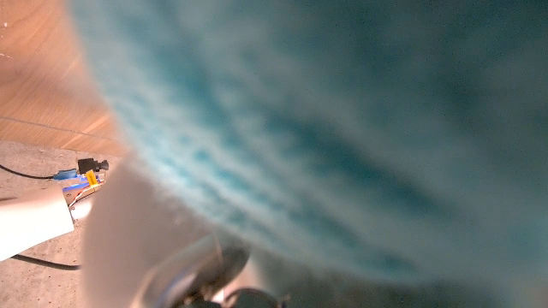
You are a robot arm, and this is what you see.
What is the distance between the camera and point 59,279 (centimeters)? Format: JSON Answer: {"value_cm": 70.3}
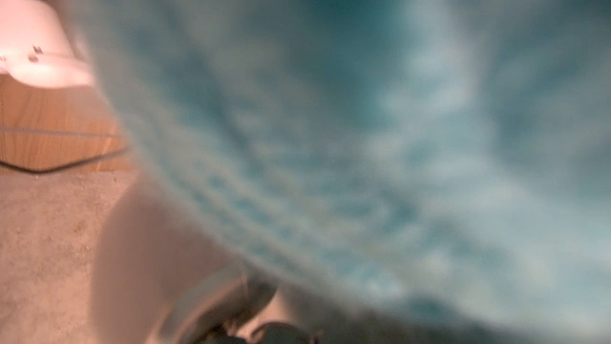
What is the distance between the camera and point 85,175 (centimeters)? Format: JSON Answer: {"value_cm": 79.1}
